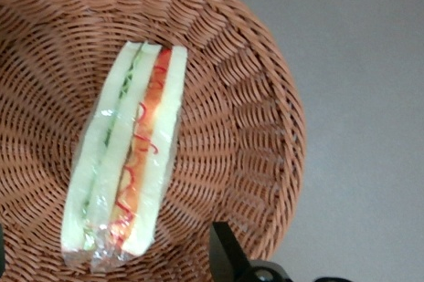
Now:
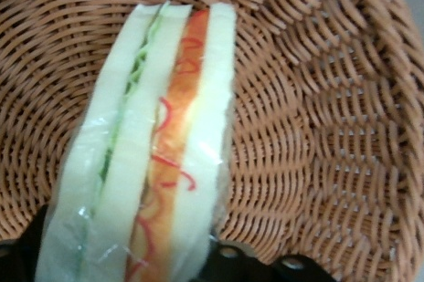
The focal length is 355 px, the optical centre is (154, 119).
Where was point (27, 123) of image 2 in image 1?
[48, 111]
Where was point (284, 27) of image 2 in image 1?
[220, 61]
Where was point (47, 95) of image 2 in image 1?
[63, 94]
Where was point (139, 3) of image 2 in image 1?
[127, 40]
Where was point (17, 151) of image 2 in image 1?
[40, 129]
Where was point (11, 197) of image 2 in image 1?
[33, 160]
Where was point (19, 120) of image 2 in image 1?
[43, 109]
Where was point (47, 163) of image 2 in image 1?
[58, 139]
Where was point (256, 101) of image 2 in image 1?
[199, 108]
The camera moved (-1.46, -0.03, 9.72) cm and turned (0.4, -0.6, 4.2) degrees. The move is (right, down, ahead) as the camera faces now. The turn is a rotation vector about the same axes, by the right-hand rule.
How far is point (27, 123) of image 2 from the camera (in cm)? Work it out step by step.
In image 1: (48, 111)
Lens distortion: small
Corrected for the turn = (48, 111) rotated by (-0.4, 0.6, -4.2) degrees = (52, 121)
Shift in x = 52 - 27 = 25 px
Pixels from centre = 52 - 154 = -102 px
Depth = (focal length * move right - pixels from centre * move ahead) / shift = (355 * (-1.46) - (-102) * 9.72) / 25 = (-518.3 - (-991.44)) / 25 = 473.14 / 25 = 18.9 cm
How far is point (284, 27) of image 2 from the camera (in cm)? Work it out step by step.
In image 1: (220, 61)
Lens distortion: small
Corrected for the turn = (220, 61) rotated by (-0.4, 0.6, -4.2) degrees = (219, 59)
Shift in x = 219 - 284 = -65 px
Pixels from centre = 219 - 154 = 65 px
Depth = (focal length * move right - pixels from centre * move ahead) / shift = (355 * (-1.46) - 65 * 9.72) / (-65) = (-518.3 - 631.8) / (-65) = -1150.1 / (-65) = 17.7 cm
